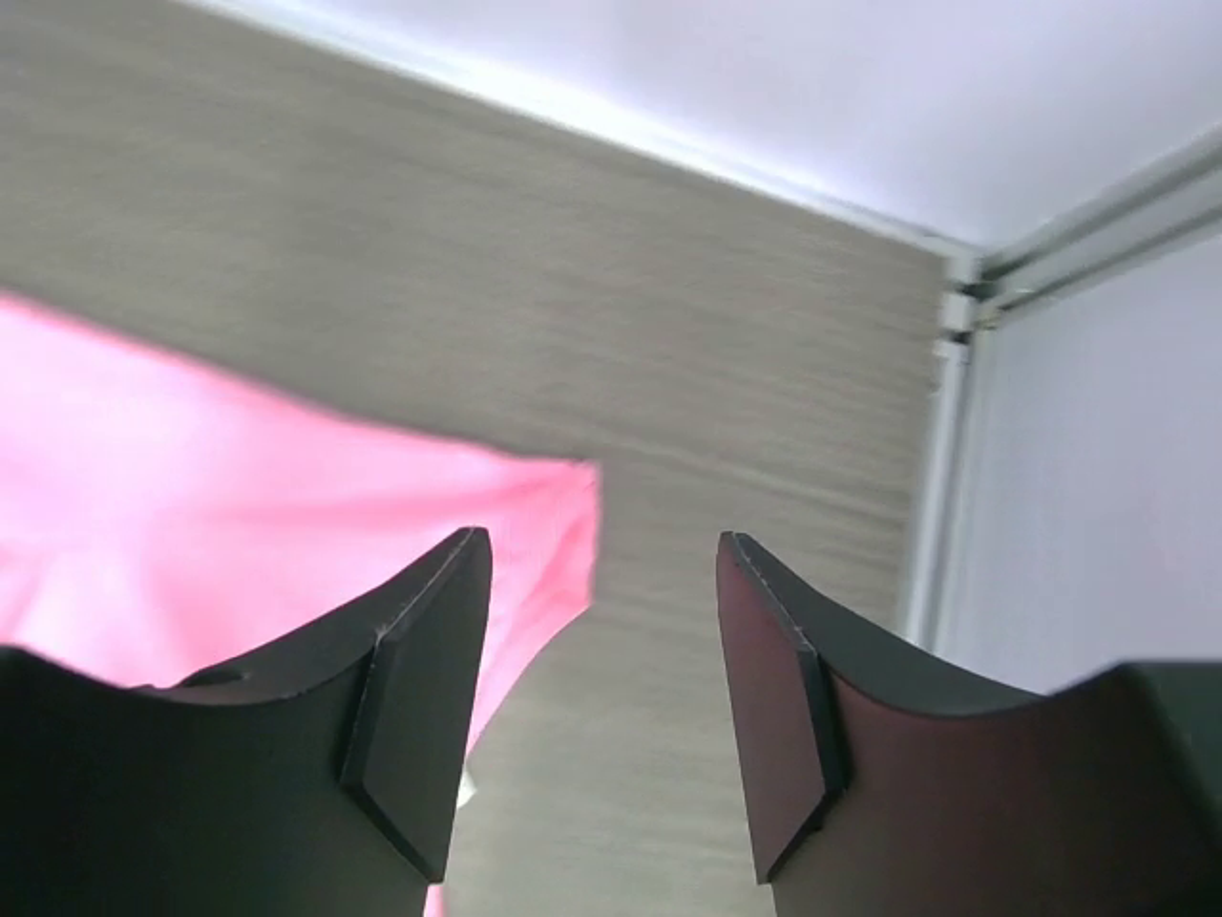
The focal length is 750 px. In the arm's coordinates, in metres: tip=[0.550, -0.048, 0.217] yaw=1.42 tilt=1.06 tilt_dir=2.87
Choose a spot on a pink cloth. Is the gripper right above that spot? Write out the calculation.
Pink cloth: at (188, 511)
Where the gripper would land: (518, 569)
Offset right in the picture ≈ -0.138 m
Offset up in the picture ≈ 0.023 m
Picture right, in the arm's axes = (cos(yaw), sin(yaw)) = (cos(1.42), sin(1.42)) = (0.150, 0.989)
Picture up, in the arm's axes = (-sin(yaw), cos(yaw)) = (-0.989, 0.150)
Move = offset right * picture right + offset up * picture up = -0.138 * (0.150, 0.989) + 0.023 * (-0.989, 0.150) = (-0.043, -0.133) m
New position = tip + move = (0.550, -0.048) + (-0.043, -0.133) = (0.507, -0.181) m
Length of the move = sqrt((-0.043)^2 + (-0.133)^2) = 0.140 m
Lined up (within 0.02 m)? 0.140 >= 0.02, so no
